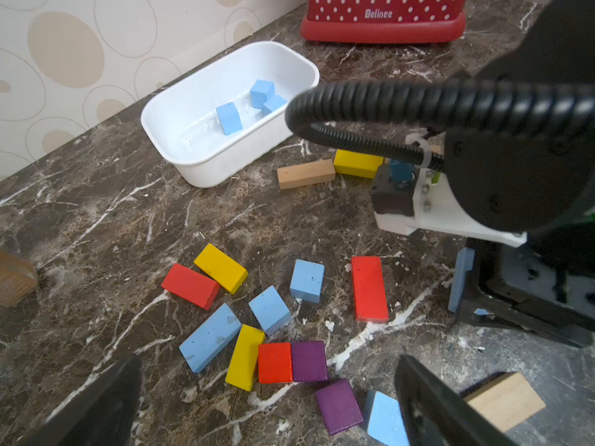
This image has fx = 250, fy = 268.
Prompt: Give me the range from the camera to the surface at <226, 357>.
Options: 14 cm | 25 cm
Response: 25 cm

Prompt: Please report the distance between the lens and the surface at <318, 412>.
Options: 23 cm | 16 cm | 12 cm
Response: 23 cm

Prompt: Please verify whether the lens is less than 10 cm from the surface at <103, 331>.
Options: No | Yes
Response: No

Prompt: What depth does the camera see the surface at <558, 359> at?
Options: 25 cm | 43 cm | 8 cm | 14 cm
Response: 25 cm

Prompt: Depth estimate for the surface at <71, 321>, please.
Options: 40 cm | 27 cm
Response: 27 cm

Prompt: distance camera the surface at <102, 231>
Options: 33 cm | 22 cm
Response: 33 cm

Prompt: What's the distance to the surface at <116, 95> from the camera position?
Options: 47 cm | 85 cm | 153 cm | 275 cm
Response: 47 cm

